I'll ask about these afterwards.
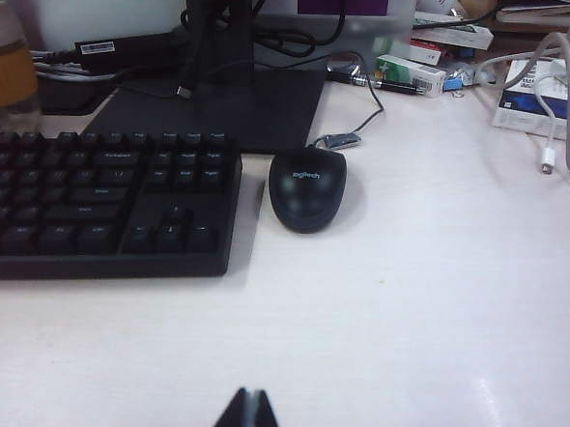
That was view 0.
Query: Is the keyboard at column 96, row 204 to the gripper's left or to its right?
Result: Left
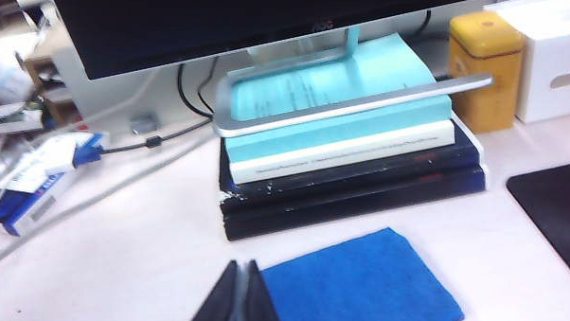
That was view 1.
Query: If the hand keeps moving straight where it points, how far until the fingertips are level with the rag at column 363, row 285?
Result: Approximately 18.6 cm
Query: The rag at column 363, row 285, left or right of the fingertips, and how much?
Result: 7.9 cm right
